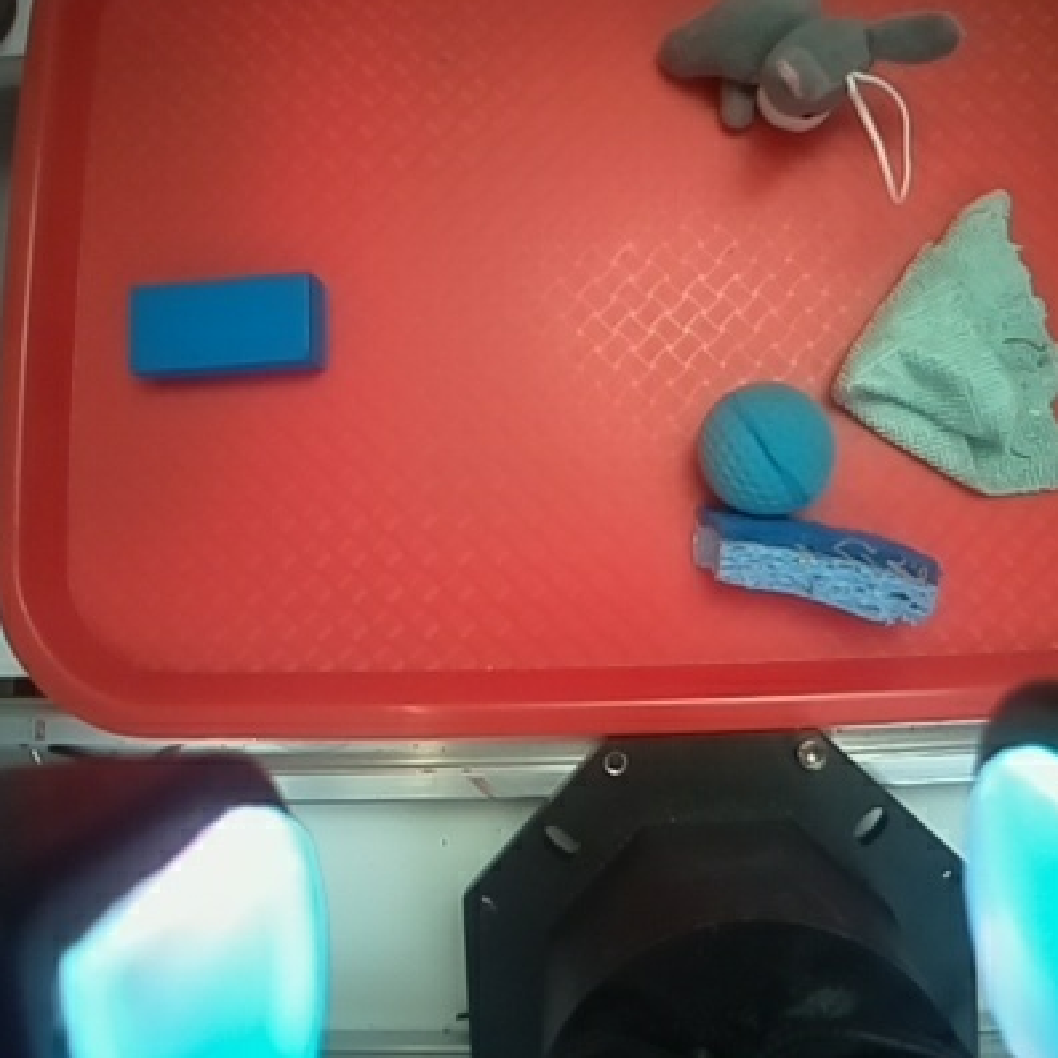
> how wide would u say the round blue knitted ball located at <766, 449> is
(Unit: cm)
3.9 cm
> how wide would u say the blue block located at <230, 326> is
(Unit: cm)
3.1 cm
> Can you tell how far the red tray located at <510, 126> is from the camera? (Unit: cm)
29.2 cm
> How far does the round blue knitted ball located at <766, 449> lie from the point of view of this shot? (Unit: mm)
250 mm
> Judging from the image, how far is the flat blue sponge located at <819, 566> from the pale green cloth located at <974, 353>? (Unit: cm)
8.3 cm
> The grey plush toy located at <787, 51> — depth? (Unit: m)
0.256 m
